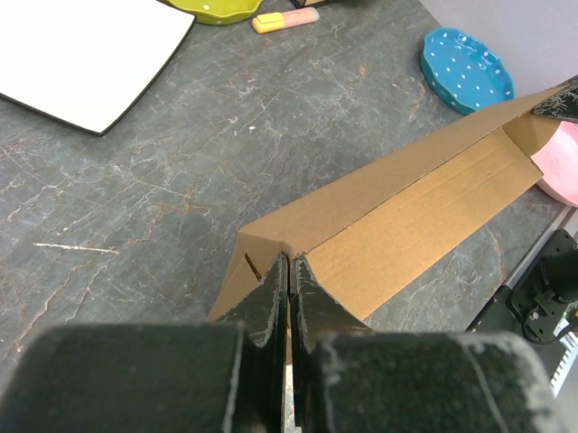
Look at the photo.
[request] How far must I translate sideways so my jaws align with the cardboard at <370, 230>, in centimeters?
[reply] I'd say 4.7 cm right.
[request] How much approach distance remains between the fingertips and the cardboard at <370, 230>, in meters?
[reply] 0.046 m ahead.
